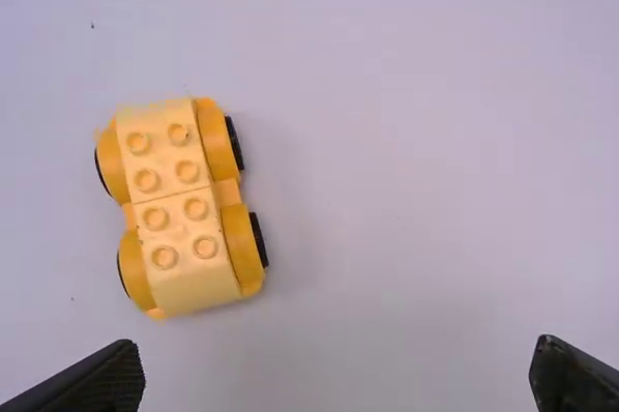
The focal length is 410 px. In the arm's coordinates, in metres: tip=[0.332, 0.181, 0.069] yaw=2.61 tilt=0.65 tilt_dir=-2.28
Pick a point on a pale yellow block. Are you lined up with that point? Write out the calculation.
Pale yellow block: pixel (161, 152)
Spot straight below the gripper: (306, 324)
Offset right in the image ≈ -0.061 m
Offset up in the image ≈ 0.071 m
Image right, in the arm's axes = (cos(yaw), sin(yaw)) = (cos(2.61), sin(2.61)) = (-0.862, 0.507)
Image up, in the arm's axes = (-sin(yaw), cos(yaw)) = (-0.507, -0.862)
Move = offset right × image right + offset up × image up = -0.061 × (-0.862, 0.507) + 0.071 × (-0.507, -0.862) = (0.017, -0.092) m
New position = tip + move = (0.332, 0.181) + (0.017, -0.092) = (0.349, 0.089) m
Length of the move = √(0.017² + (-0.092)²) = 0.094 m
Lined up (within 0.02 m)? 0.094 ≥ 0.02, so no
